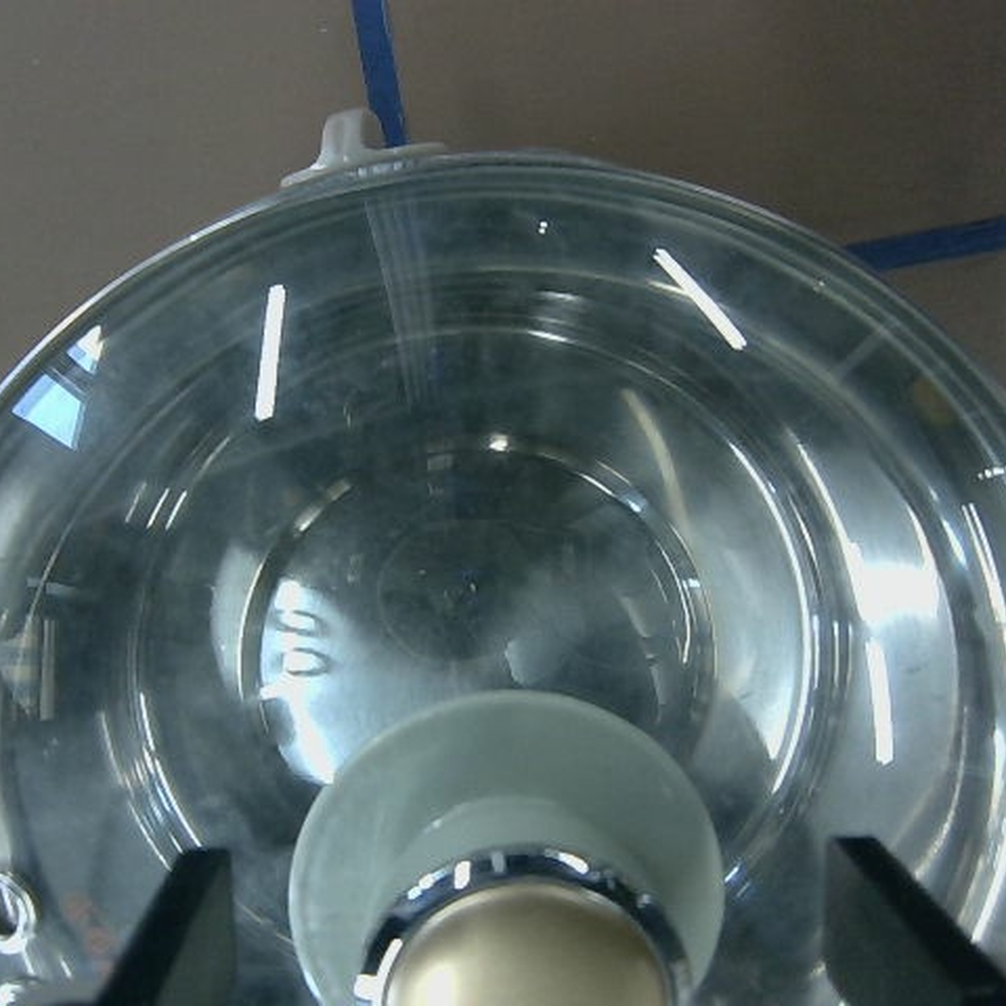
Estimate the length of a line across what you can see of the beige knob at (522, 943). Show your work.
Real size ≈ 3.2 cm
Edge pixels: (407, 943), (648, 943)
Size in pixels = 648 − 407 = 241 px
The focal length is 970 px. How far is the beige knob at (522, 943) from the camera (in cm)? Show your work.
Distance from the camera = focal length × real size ÷ size in pixels = 970 × 3.2 ÷ 241 = 12.9 cm
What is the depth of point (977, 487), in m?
0.182
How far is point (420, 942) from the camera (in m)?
0.126
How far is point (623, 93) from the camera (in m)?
0.294
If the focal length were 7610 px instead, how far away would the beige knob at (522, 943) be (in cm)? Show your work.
Distance from the camera = focal length × real size ÷ size in pixels = 7610 × 3.2 ÷ 241 = 101.0 cm
